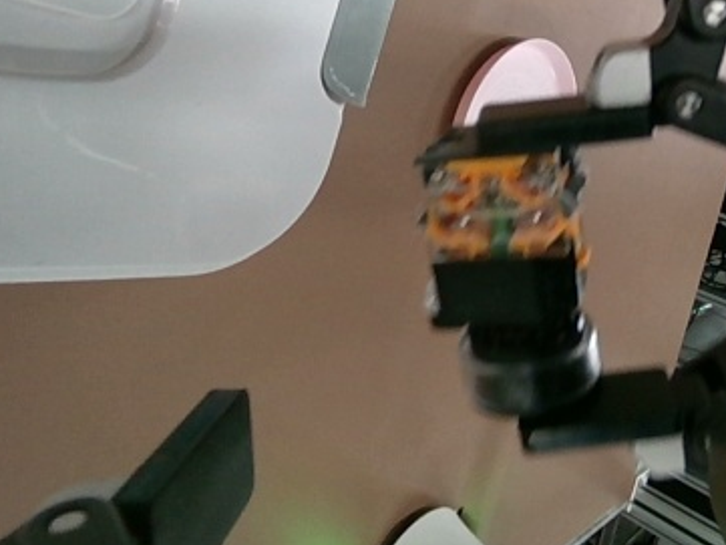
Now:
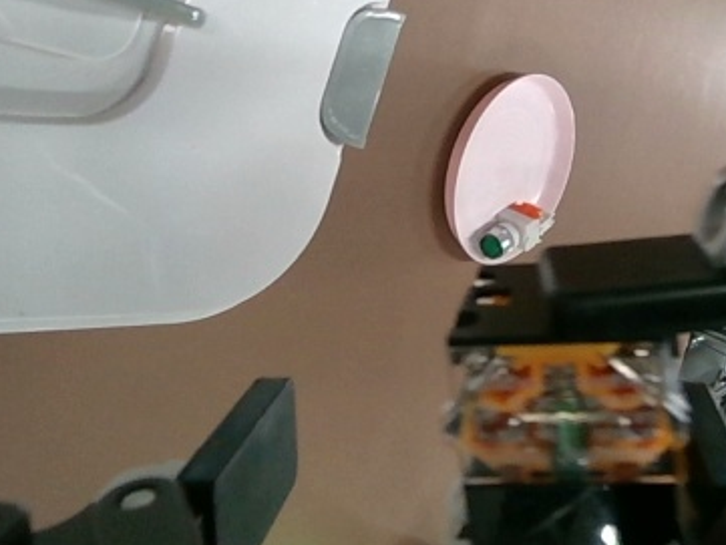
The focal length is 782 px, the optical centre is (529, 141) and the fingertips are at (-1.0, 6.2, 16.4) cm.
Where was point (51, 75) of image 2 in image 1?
[59, 33]
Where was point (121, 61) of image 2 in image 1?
[126, 20]
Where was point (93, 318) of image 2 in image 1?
[105, 266]
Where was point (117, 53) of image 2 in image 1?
[122, 12]
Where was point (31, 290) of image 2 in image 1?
[43, 240]
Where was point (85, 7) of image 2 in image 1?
out of view
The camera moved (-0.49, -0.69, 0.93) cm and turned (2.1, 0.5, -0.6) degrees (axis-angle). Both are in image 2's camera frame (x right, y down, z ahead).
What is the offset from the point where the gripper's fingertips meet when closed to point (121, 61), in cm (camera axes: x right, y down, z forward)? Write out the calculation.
In image 1: (126, 20)
Lens distortion: small
With the camera's turn undone = (126, 20) rotated by (-2.1, -0.5, 0.6) degrees = (121, 44)
Parallax in y = 44 − 61 = -17 px
Pixels from centre = 44 − 141 = -97 px
Depth = (focal length × move down − pixels from centre × move ahead) ÷ parallax = (782 × (-0.69) − (-97) × 0.93) ÷ (-17) = (-539.58 − (-90.21)) ÷ (-17) = -449.37 ÷ (-17) = 26.4 cm
Right of the camera = (x − centre x) × depth ÷ focal length = (121 − 529) × 26.4 ÷ 782 = -13.8 cm
Down from the camera = (y − centre y) × depth ÷ focal length = (61 − 141) × 26.4 ÷ 782 = -2.7 cm
From the fingertips = (right, down, depth) − fingertips = (-13.8, -2.7, 26.4) − (-1.0, 6.2, 16.4) = (-12.8, -8.9, 10.0) cm
If I closed now, would that point be between the fingertips? no
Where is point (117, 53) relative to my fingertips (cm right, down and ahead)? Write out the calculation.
In image 1: (122, 12)
Lens distortion: small
With the camera's turn undone = (122, 12) rotated by (-2.1, -0.5, 0.6) degrees = (117, 36)
Parallax in y = 36 − 53 = -17 px
Pixels from centre = 36 − 141 = -105 px
Depth = (focal length × move down − pixels from centre × move ahead) ÷ parallax = (782 × (-0.69) − (-105) × 0.93) ÷ (-17) = (-539.58 − (-97.65)) ÷ (-17) = -441.93 ÷ (-17) = 26.0 cm
Right of the camera = (x − centre x) × depth ÷ focal length = (117 − 529) × 26.0 ÷ 782 = -13.7 cm
Down from the camera = (y − centre y) × depth ÷ focal length = (53 − 141) × 26.0 ÷ 782 = -2.9 cm
From the fingertips = (right, down, depth) − fingertips = (-13.7, -2.9, 26.0) − (-1.0, 6.2, 16.4) = (-12.7, -9.1, 9.6) cm
If I closed now, would that point be between the fingertips? no
